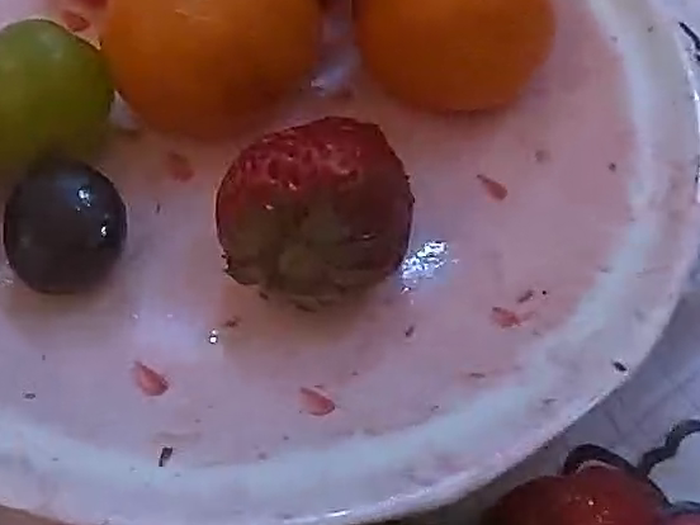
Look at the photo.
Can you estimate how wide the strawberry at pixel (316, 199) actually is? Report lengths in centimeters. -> Around 3.4 centimeters.
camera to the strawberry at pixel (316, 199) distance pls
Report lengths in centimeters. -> Around 12.6 centimeters.
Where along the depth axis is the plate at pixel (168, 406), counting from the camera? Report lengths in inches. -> Around 5.2 inches.
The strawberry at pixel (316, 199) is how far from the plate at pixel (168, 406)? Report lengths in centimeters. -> Around 4.3 centimeters.
